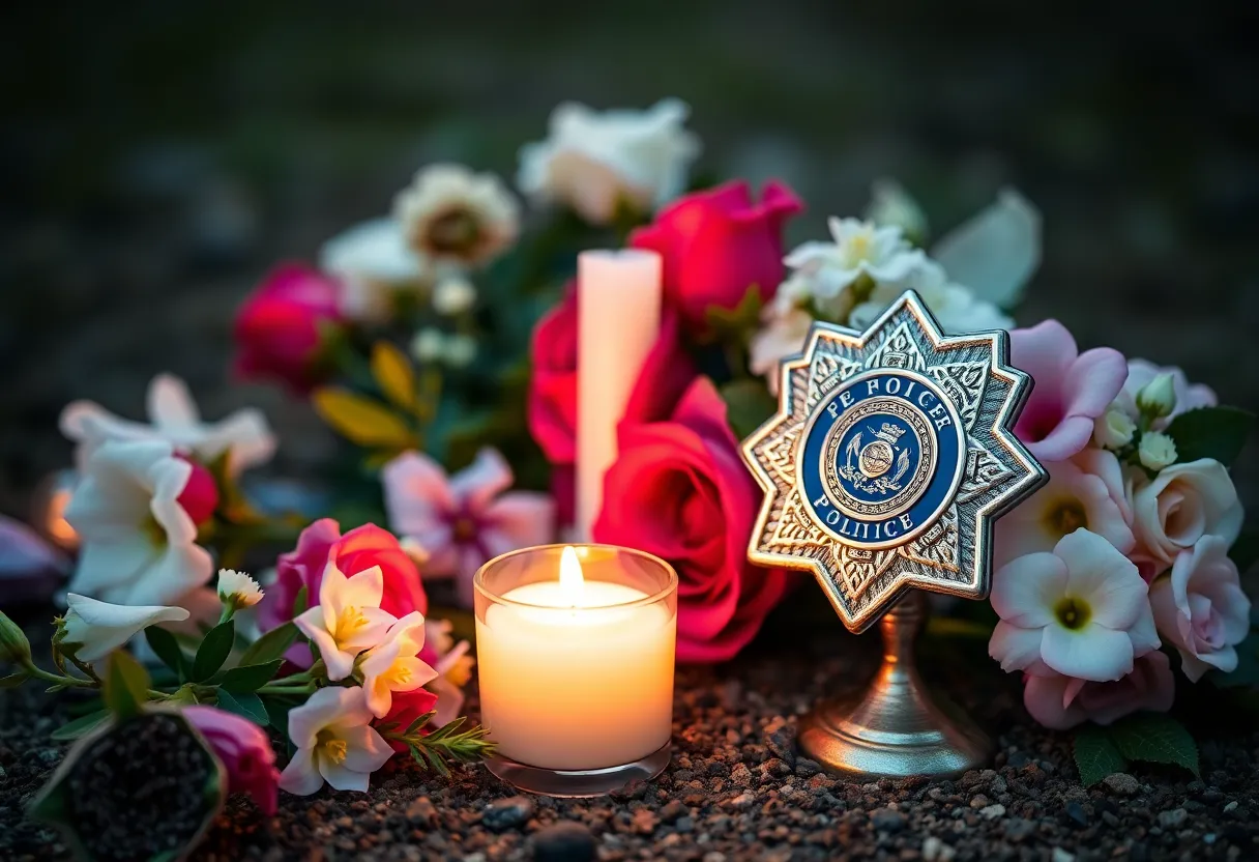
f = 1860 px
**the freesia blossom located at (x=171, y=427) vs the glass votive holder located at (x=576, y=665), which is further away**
The freesia blossom.

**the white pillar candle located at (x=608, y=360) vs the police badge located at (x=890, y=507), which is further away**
The white pillar candle.

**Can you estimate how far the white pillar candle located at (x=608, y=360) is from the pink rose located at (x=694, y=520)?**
6.5 centimetres.

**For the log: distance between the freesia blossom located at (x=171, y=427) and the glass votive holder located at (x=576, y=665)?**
20.7 centimetres.

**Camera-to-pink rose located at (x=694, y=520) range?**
57.2 centimetres.

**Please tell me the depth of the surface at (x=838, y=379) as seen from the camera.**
53.8 centimetres.

